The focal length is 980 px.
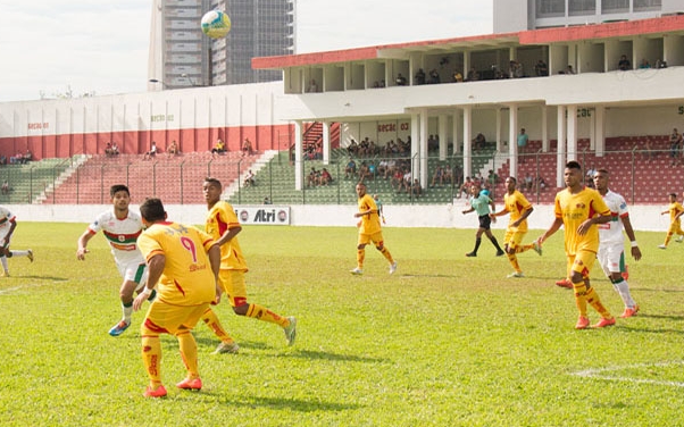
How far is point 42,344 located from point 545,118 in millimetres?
42978

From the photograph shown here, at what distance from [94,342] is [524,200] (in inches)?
434

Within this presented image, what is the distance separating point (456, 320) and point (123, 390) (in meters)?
5.61

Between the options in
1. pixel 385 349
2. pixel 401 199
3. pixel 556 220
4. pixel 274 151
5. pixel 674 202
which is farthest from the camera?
pixel 274 151

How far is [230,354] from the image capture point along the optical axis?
1078cm

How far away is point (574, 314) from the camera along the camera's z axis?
544 inches

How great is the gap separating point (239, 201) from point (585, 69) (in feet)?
65.2

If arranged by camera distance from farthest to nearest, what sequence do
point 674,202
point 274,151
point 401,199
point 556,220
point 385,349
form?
1. point 274,151
2. point 401,199
3. point 674,202
4. point 556,220
5. point 385,349

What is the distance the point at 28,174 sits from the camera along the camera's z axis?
6840 cm

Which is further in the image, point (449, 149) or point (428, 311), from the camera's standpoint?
point (449, 149)

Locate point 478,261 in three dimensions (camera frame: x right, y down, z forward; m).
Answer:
(3.41, 1.20, 24.47)

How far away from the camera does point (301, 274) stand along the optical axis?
2112 centimetres

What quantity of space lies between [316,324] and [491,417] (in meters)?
5.42

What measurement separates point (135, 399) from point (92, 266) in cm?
1568

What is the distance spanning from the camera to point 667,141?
4886cm

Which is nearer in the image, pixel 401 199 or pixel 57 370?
pixel 57 370

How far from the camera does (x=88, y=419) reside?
7.87m

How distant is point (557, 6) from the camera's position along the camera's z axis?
7351 cm

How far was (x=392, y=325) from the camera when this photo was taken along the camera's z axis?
42.2 feet

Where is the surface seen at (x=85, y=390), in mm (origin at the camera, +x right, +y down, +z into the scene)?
(-2340, 1614, 8950)

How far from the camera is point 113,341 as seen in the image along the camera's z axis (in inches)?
462

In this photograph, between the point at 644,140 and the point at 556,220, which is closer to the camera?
the point at 556,220

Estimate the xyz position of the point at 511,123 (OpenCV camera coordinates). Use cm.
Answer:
(854, -454, 4935)
